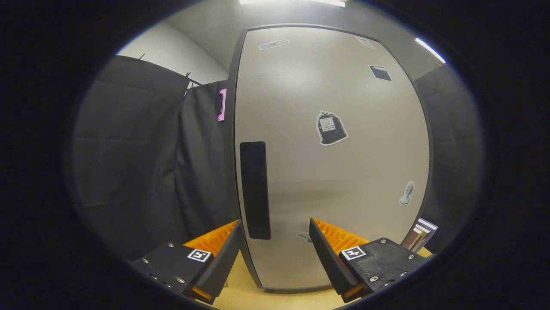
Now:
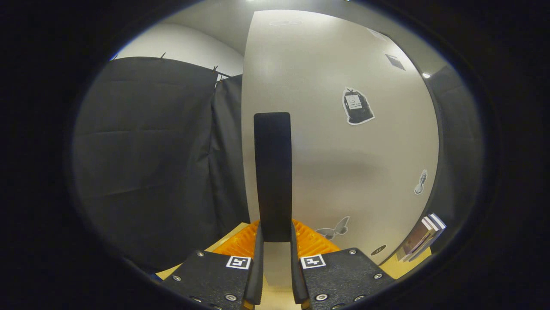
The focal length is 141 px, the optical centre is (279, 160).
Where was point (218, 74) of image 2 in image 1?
[189, 81]
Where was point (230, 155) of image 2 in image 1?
[197, 170]
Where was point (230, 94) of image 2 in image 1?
[199, 104]
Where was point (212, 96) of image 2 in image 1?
[181, 104]
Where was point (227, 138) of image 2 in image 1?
[194, 151]
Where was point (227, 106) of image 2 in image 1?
[195, 116]
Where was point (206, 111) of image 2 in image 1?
[174, 121]
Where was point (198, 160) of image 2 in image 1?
[163, 175]
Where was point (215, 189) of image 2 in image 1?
[183, 207]
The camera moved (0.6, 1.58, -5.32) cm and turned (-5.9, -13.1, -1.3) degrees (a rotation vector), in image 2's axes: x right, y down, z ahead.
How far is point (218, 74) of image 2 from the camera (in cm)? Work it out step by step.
Same point in image 1: (189, 81)
Lens distortion: too large to triangulate
Depth by eye ≈ 98.4 cm
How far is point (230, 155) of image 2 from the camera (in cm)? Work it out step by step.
Same point in image 1: (197, 170)
Lens distortion: too large to triangulate
Depth by eye ≈ 95.6 cm
